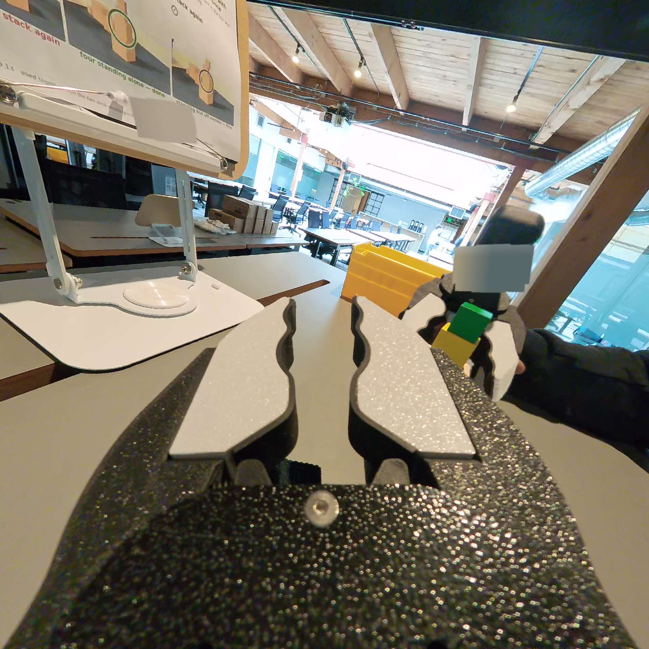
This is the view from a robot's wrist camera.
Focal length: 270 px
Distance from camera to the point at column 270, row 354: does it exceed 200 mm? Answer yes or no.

No.

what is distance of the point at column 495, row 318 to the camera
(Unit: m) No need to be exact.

0.27 m.

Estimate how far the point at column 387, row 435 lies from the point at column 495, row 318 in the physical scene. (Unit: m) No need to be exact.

0.26 m.

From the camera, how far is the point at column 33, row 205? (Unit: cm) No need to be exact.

23 cm.

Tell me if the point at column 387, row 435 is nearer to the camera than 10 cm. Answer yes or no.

Yes.

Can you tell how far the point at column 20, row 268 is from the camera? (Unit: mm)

1099 mm.

